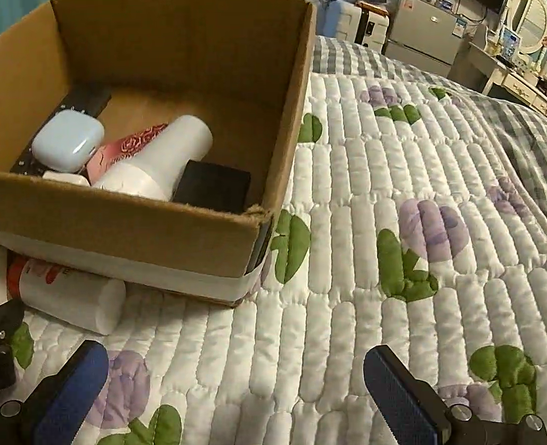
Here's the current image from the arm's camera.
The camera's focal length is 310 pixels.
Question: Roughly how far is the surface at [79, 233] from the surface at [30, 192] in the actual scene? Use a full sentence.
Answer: The estimated distance from the surface at [30, 192] to the surface at [79, 233] is 26 mm.

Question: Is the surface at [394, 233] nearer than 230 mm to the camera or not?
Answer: yes

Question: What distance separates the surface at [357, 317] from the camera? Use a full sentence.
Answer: From the lens, the surface at [357, 317] is about 161 mm away.

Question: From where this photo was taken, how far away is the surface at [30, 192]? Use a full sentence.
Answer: The distance between the lens and the surface at [30, 192] is 79 mm.

